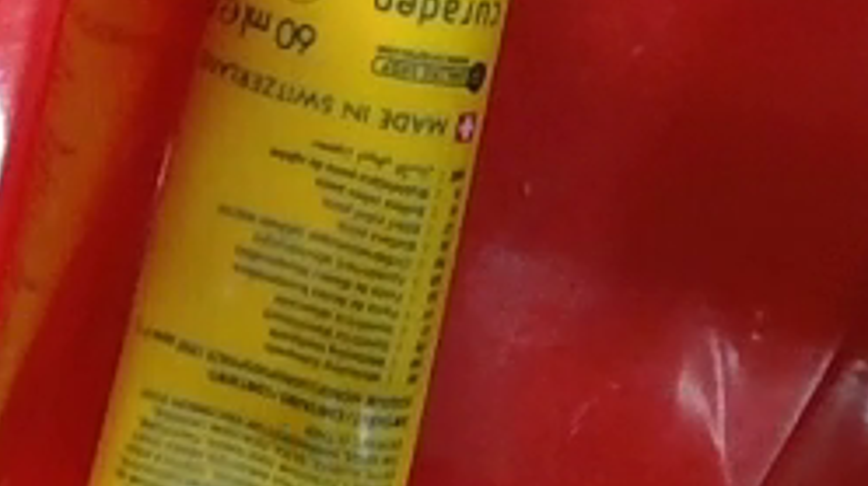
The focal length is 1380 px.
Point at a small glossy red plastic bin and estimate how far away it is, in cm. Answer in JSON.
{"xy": [852, 82], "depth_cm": 17.5}
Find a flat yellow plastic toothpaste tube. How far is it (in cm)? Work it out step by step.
Position in the image: (344, 152)
Endpoints: (195, 85), (476, 142)
Apparent size = sqrt((476 - 195)^2 + (142 - 85)^2) = 287 px
Physical size: about 3.2 cm
Depth = focal length * physical size / apparent size = 1380 * 3.2 / 287 = 15.4 cm
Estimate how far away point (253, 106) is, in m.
0.152
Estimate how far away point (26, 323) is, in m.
0.137
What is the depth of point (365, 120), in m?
0.150
